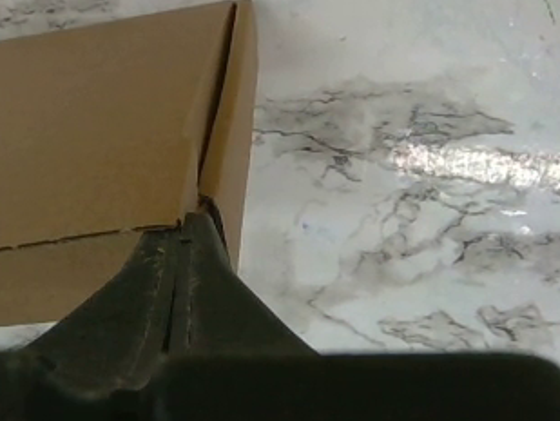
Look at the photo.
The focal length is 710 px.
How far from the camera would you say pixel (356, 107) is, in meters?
Roughly 0.28 m.

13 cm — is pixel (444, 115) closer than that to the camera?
No.

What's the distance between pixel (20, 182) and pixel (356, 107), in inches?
Roughly 6 in.

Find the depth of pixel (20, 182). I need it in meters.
Roughly 0.17 m.

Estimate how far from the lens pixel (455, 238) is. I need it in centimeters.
Roughly 30 cm.

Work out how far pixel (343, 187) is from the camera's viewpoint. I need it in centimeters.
Roughly 30 cm.

